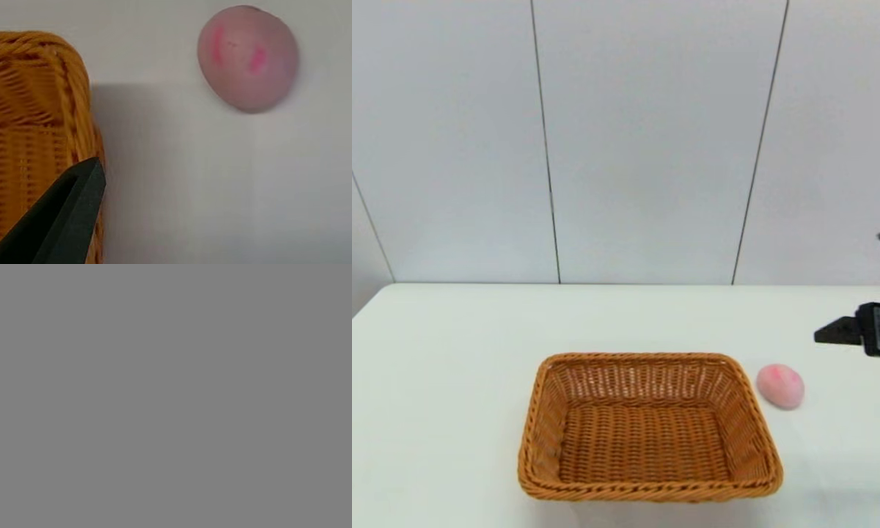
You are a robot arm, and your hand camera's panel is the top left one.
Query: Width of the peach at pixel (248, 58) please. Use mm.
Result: 73
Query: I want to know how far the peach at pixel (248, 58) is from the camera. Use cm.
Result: 28.6
